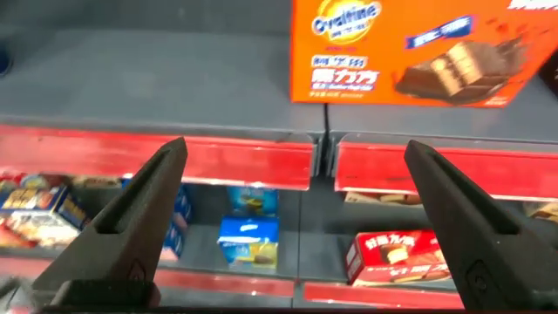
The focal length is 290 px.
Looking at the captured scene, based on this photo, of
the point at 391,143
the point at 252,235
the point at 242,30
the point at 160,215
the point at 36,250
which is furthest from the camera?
the point at 36,250

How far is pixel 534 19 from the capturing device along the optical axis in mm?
178

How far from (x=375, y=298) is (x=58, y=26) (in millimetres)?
649

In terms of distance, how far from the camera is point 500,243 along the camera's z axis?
2.88 inches

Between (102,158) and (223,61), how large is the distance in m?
0.140

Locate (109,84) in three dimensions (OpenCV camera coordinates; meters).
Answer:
(-0.155, -0.067, 0.260)

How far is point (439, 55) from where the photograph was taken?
0.657ft

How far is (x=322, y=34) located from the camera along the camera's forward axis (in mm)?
195

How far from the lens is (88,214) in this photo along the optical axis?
0.550 m

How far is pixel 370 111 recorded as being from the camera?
9.26 inches

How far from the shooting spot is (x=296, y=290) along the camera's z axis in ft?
1.829

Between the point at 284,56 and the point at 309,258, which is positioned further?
the point at 309,258

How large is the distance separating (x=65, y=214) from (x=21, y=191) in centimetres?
8.4

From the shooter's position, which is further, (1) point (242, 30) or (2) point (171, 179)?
(1) point (242, 30)

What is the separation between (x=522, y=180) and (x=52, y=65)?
431mm

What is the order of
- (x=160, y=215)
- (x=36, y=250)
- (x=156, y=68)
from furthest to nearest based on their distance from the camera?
(x=36, y=250), (x=156, y=68), (x=160, y=215)

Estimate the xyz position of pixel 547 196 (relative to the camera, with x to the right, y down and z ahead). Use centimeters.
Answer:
(21.4, 3.2, 22.4)

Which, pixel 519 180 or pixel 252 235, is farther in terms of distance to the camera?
pixel 252 235

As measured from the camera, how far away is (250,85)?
258 millimetres

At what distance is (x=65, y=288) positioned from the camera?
0.061 m

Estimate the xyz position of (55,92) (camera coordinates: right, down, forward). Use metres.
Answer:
(-0.199, -0.057, 0.253)

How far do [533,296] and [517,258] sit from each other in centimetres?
1.0

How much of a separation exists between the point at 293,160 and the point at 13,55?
0.311 metres
